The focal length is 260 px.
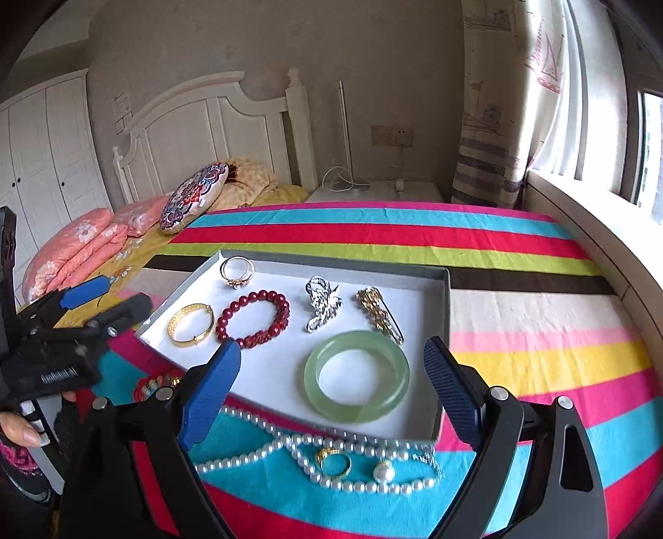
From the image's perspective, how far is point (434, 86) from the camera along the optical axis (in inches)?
30.14

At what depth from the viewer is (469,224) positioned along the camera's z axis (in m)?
0.375

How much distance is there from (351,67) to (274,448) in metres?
1.173

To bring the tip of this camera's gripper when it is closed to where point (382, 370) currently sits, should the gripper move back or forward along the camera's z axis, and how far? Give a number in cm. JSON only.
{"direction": "forward", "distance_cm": 6.1}

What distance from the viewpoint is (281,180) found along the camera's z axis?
1.154m

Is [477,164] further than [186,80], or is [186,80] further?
[186,80]

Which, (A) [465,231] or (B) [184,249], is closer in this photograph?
(A) [465,231]

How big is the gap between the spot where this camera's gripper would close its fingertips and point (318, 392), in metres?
0.060

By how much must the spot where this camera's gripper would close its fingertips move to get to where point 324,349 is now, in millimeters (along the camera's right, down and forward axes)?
(-8, 22, 64)

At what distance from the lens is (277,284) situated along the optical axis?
29.9 centimetres

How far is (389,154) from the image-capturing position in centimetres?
99.8

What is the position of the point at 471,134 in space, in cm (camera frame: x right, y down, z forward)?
(43.6, -44.2, 63.0)

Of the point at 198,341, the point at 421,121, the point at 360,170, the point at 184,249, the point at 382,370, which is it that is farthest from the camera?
the point at 360,170

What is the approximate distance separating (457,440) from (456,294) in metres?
0.159

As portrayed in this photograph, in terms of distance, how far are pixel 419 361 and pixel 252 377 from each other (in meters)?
0.141

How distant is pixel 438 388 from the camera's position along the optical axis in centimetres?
9.2

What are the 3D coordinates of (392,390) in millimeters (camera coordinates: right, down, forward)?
(40, 79, 158)

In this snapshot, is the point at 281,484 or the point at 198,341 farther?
the point at 198,341

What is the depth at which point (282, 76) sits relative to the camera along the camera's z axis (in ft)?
2.824

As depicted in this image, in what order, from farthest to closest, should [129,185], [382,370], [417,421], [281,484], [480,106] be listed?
[129,185] → [480,106] → [382,370] → [417,421] → [281,484]

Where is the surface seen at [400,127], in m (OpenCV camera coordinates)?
(0.283, -0.614, 0.919)

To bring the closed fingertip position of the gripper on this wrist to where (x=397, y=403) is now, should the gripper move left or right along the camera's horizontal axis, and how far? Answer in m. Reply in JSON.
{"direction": "right", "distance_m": 0.043}

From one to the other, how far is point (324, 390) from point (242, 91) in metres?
1.273

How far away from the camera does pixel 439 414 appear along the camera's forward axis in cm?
13.4

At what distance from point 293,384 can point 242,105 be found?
48.17 inches

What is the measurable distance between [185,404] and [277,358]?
0.154 meters

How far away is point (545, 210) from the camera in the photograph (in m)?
0.415
